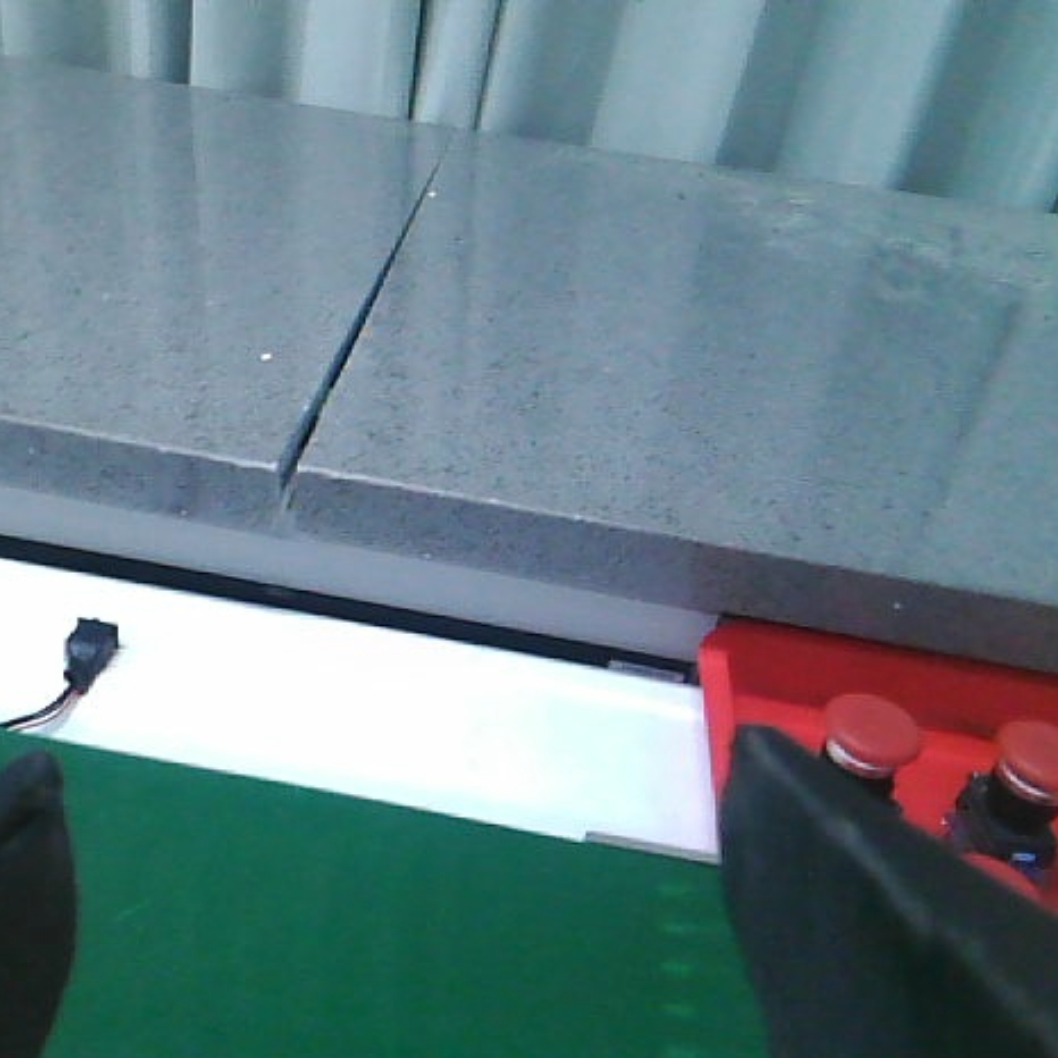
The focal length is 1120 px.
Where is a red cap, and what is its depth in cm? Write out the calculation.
Position in the image: (872, 736)
Endpoints: (827, 734), (920, 734)
Span in the image = 920 - 827 = 93 px
Real span ≈ 3.6 cm
Distance = focal length × real span / span in the image = 1120 × 3.6 / 93 = 43.4 cm
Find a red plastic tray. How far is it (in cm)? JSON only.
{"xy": [770, 675], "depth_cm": 55.8}
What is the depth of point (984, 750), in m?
0.55
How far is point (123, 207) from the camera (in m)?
0.78
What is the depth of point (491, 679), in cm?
56.1
